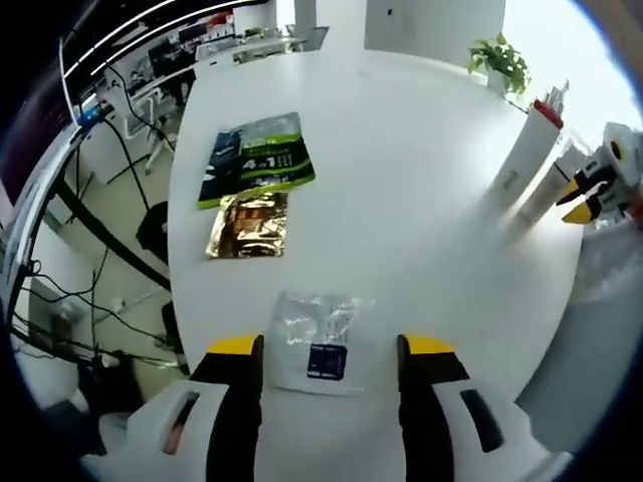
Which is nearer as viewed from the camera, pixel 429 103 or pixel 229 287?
pixel 229 287

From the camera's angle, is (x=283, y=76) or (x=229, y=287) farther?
(x=283, y=76)

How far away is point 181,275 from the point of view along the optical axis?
0.144 m

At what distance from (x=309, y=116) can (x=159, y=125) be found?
7.244ft

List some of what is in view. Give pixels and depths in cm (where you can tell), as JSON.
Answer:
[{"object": "clear plastic sachet", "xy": [319, 341]}, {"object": "gold foil packet", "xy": [248, 224], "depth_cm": 16.6}, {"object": "green packet", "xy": [256, 160], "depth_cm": 20.8}]

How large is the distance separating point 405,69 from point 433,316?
0.767m

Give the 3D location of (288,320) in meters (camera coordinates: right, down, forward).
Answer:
(-0.023, 0.051, 0.128)

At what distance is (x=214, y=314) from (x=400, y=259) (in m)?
0.140

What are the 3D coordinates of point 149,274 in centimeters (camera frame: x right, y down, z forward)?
(-55.2, 10.7, 49.2)

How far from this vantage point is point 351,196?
18.0cm

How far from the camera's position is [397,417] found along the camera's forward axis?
0.304 ft

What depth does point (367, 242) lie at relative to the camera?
0.157 m

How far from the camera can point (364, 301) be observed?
0.134 metres

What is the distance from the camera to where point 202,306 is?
131 mm

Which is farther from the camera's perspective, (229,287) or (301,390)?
(229,287)

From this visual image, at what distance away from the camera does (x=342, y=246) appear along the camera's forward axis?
6.13 inches

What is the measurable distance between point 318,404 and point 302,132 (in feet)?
0.895

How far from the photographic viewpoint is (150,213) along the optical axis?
2.596 feet
